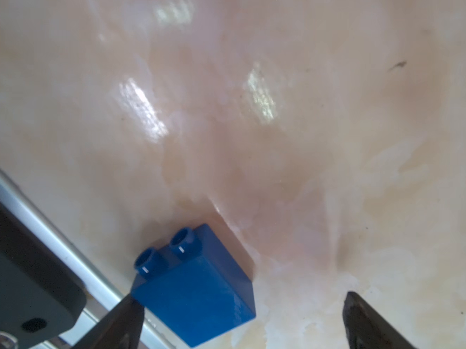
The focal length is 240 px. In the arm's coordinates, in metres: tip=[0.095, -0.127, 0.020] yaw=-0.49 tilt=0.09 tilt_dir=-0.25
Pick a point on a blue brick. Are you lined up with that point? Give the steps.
Blue brick: pixel (192, 284)
Where the gripper would land: (240, 305)
Gap right in the picture: about -0.017 m
Gap up in the picture: about 0.016 m
Picture right, in the arm's axes = (cos(yaw), sin(yaw)) = (cos(-0.49), sin(-0.49)) = (0.882, -0.471)
Picture up, in the arm's axes = (-sin(yaw), cos(yaw)) = (0.471, 0.882)
Move = gap right * picture right + gap up * picture up = -0.017 * (0.882, -0.471) + 0.016 * (0.471, 0.882) = (-0.007, 0.022) m
New position = tip + move = (0.095, -0.127) + (-0.007, 0.022) = (0.088, -0.105) m
Length of the move = sqrt((-0.007)^2 + 0.022^2) = 0.023 m
Lined up (within 0.02 m)? 0.023 >= 0.02, so no
